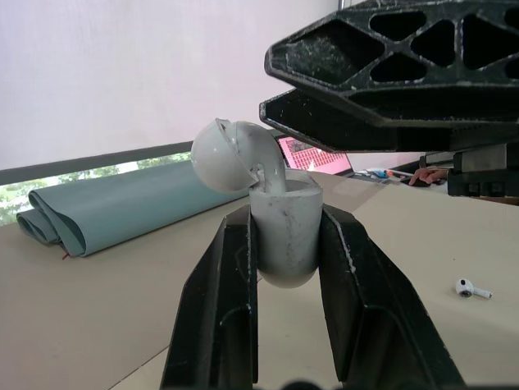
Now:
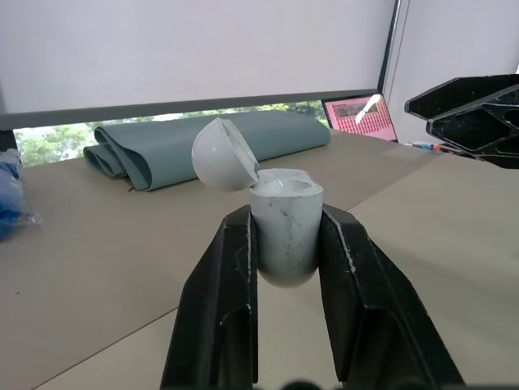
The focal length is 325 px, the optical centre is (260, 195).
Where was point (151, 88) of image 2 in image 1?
[98, 140]
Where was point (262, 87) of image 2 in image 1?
hidden
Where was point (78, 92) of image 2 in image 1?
[17, 151]
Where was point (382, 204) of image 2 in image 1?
hidden
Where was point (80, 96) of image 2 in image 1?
[20, 155]
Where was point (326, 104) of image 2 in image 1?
[280, 141]
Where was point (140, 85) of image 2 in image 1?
[86, 139]
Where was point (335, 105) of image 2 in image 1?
[289, 141]
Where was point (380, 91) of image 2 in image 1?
hidden
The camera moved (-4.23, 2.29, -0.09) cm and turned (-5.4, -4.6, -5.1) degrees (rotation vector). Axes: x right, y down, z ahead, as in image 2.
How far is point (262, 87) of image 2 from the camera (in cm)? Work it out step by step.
In image 1: hidden, so can't triangulate
Depth by eye ≈ 95.8 cm
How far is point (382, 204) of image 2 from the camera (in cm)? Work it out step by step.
In image 1: hidden, so can't triangulate
Depth by eye ≈ 39.2 cm
